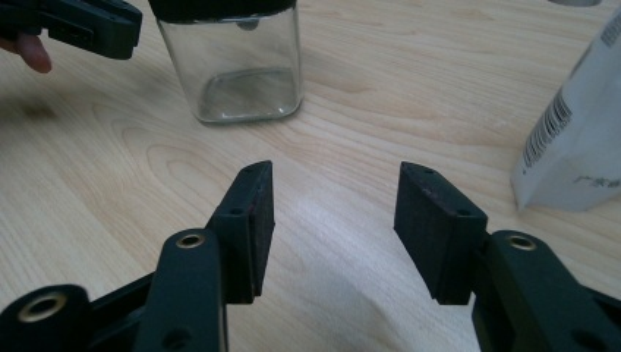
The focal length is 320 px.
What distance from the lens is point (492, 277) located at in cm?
6.5

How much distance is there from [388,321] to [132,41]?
0.204 m

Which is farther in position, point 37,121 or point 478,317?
point 37,121

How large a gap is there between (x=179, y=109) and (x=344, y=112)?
0.369 ft

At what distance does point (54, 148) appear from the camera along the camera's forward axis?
0.197 m

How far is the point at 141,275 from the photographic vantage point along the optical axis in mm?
136

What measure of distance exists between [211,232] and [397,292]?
8.4 cm

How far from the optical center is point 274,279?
13.1cm

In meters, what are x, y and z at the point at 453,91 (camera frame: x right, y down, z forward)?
(0.097, -0.057, 0.214)

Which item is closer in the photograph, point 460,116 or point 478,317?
point 478,317

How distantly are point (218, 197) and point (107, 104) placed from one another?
0.133 meters

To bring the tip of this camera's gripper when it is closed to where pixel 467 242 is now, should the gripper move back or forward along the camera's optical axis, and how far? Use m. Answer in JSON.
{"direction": "back", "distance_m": 0.041}

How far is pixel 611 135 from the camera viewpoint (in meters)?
0.114

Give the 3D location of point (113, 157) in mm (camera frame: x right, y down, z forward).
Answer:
(-117, -11, 188)

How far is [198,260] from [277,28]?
132mm

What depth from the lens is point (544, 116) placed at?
0.461 ft

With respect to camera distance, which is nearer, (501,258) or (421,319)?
(501,258)

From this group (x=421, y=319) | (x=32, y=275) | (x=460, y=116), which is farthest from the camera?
(x=460, y=116)

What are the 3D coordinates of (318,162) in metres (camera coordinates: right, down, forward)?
(0.005, -0.008, 0.176)

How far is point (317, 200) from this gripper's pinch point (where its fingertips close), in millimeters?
46

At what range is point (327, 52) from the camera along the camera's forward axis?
0.856ft

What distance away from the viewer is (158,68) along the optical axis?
25.8 centimetres

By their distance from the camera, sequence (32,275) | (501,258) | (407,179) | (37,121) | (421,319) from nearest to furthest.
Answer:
(501,258) → (407,179) → (421,319) → (32,275) → (37,121)

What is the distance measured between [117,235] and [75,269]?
21mm

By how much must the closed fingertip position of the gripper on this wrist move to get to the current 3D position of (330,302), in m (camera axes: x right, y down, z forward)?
(-0.001, 0.043, 0.011)

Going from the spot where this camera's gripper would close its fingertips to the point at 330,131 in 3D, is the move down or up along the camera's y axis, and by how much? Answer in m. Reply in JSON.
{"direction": "up", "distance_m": 0.033}

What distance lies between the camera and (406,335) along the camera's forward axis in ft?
0.375
